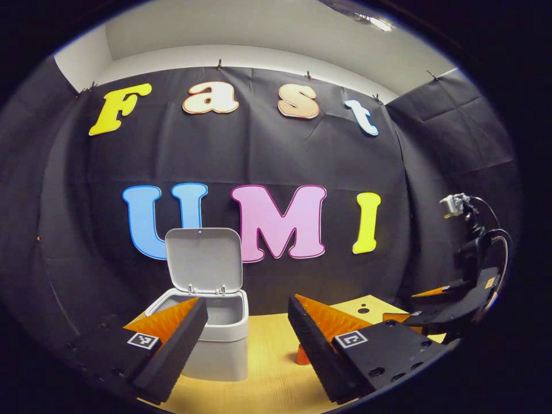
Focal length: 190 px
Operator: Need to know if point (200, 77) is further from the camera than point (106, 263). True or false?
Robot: True.
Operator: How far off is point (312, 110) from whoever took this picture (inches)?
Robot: 28.1
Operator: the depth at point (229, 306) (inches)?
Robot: 16.7
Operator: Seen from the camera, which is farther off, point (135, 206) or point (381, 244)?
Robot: point (381, 244)
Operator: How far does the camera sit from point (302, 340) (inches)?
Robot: 3.6
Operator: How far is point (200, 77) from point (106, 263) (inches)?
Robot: 41.6
